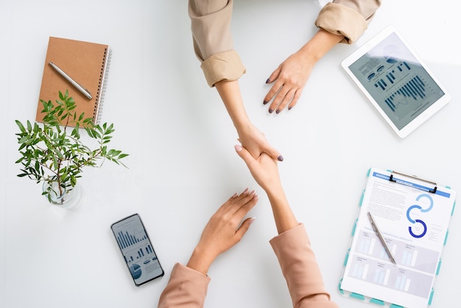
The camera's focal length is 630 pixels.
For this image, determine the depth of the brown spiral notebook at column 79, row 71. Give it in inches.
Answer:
The brown spiral notebook at column 79, row 71 has a depth from the camera of 60.9 inches.
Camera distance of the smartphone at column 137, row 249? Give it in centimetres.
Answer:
Seen from the camera, the smartphone at column 137, row 249 lies at a depth of 150.8 centimetres.
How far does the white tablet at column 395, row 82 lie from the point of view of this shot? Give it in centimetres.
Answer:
In this image, the depth of the white tablet at column 395, row 82 is roughly 154.0 centimetres.
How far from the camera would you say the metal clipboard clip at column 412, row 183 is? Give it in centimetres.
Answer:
From where the picture was taken, the metal clipboard clip at column 412, row 183 is about 150.8 centimetres away.
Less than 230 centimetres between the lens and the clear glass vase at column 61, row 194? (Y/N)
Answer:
Y
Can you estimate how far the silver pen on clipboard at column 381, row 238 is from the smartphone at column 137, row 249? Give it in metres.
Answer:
Between the smartphone at column 137, row 249 and the silver pen on clipboard at column 381, row 238, the distance is 0.582 metres.
